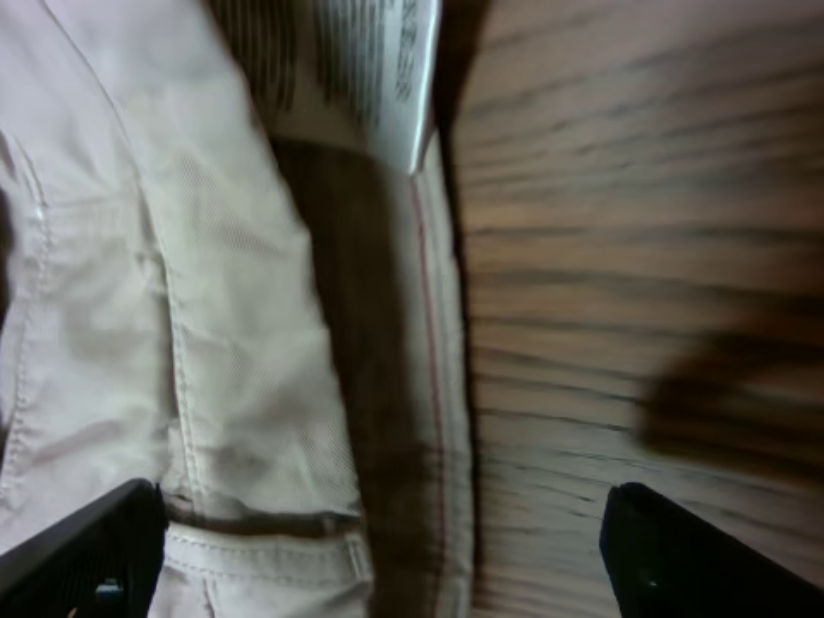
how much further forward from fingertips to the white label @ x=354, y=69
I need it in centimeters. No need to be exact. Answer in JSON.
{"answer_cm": 4}

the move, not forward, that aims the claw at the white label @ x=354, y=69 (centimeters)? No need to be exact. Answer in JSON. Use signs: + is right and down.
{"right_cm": -1, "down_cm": -7}

